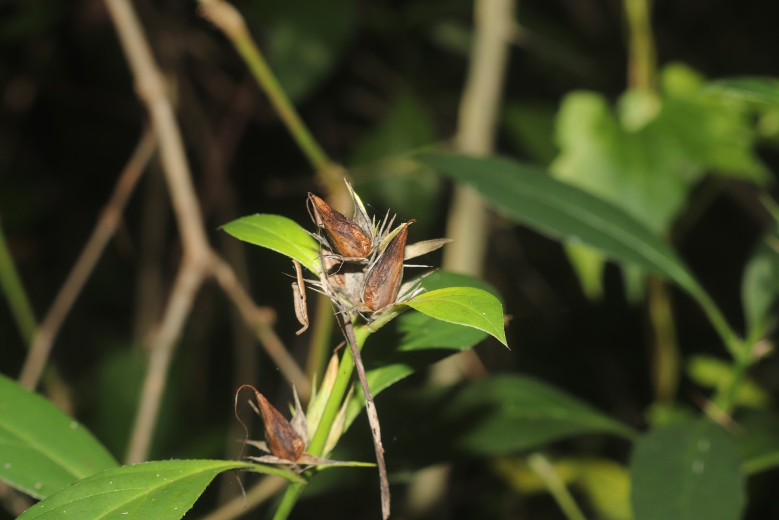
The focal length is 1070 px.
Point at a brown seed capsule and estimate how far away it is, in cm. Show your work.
Pixel: (386, 273)
Opposite edges: (371, 309), (409, 221)
Apparent span = √((409 − 371)² + (309 − 221)²) = 96 px
True span ≈ 1.8 cm
Depth = focal length × true span ÷ apparent span = 1070 × 1.8 ÷ 96 = 20.1 cm
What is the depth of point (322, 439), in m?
0.215
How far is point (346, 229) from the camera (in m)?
0.200
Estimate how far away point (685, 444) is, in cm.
29.5
